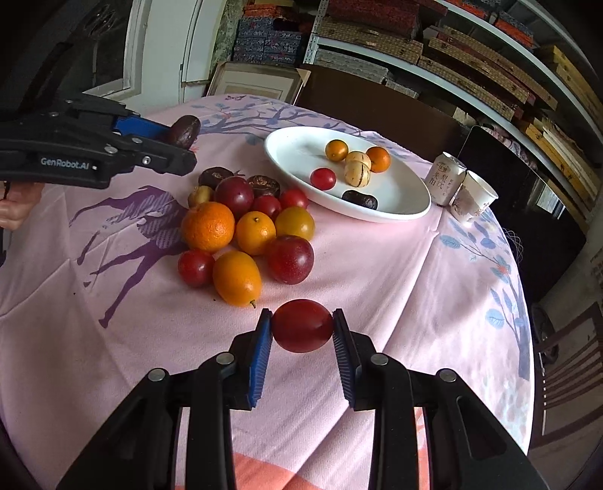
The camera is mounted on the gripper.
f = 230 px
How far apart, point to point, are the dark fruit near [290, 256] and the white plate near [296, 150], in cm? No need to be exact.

About 25 centimeters.

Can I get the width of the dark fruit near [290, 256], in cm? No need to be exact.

About 4 centimeters.

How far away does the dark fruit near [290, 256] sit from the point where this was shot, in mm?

About 171 millimeters.

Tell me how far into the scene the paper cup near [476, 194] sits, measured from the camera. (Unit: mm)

About 301 millimeters.

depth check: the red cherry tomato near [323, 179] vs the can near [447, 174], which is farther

The can.

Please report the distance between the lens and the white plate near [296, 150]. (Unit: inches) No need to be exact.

About 14 inches.

